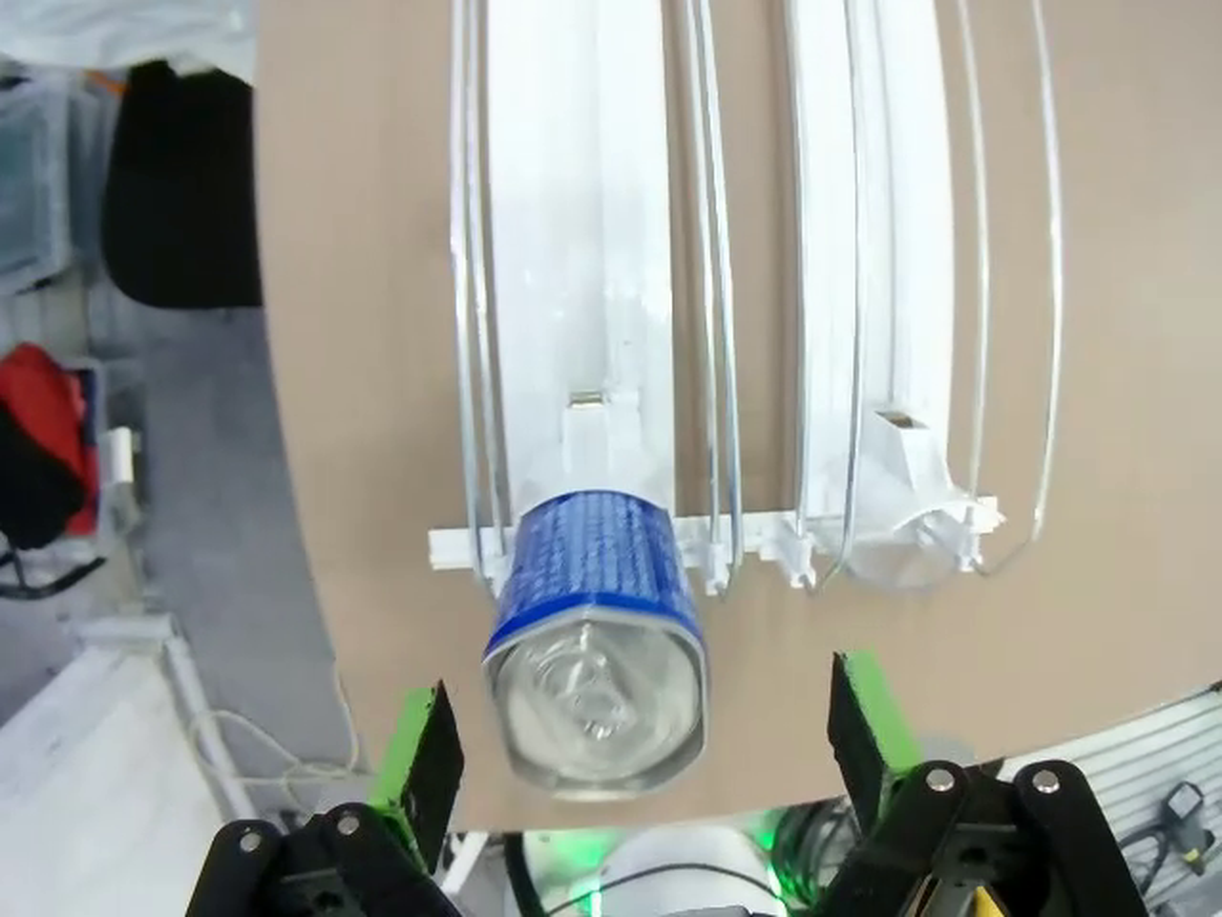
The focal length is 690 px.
A rangefinder aimed at the white dispenser near (573, 289) accidentally measured the blue Pocari Sweat can near (594, 640) instead. Is the resulting reading for the white dispenser near (573, 289) too high or too low?
=> too low
If the blue Pocari Sweat can near (594, 640) were moved to exactly where the white dispenser near (573, 289) is, would it look bigger in the photo?
=> no
